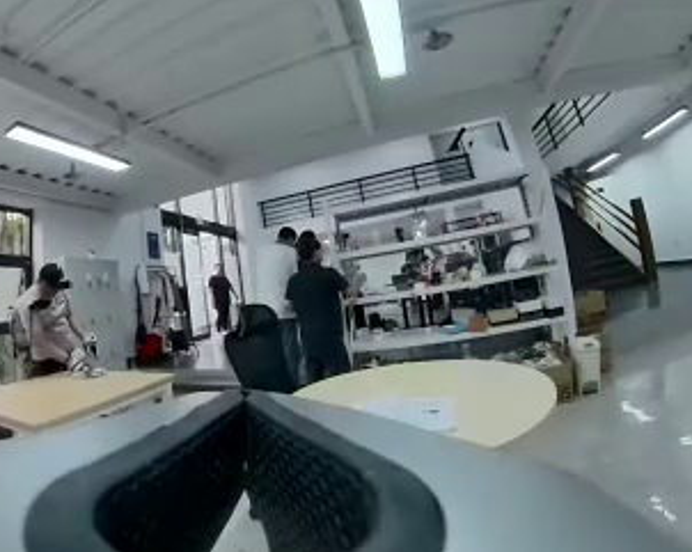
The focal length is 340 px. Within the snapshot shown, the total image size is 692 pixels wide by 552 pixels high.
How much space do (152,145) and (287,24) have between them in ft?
5.603

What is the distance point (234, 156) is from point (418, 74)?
2255mm

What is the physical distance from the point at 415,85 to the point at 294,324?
2.564 meters

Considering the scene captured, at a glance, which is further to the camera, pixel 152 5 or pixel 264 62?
pixel 264 62

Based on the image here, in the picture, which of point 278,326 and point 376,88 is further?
point 376,88

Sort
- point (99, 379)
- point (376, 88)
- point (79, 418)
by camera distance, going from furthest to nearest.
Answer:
point (376, 88) → point (99, 379) → point (79, 418)

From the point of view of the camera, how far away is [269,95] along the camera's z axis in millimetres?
2663

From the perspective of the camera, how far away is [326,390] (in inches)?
58.21

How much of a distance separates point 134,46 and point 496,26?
2689 mm

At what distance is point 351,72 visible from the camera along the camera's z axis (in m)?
2.313

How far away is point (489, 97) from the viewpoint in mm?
3311

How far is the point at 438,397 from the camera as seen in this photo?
4.009ft

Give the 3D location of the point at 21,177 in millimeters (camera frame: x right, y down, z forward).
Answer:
(-3543, -1019, 2638)

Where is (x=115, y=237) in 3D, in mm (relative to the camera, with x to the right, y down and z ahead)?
(-3332, -504, 4288)

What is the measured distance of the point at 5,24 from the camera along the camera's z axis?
3.201ft

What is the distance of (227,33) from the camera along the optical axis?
5.833 ft

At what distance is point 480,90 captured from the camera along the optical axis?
332.6 cm

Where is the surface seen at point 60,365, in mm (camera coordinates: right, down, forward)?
(-2017, 742, 1970)

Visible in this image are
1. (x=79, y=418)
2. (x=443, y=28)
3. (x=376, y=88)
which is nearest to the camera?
(x=79, y=418)

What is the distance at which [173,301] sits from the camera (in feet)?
16.373

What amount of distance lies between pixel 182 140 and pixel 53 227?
2109 millimetres

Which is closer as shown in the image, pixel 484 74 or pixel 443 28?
pixel 443 28

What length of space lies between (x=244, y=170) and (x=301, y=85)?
1.490 metres
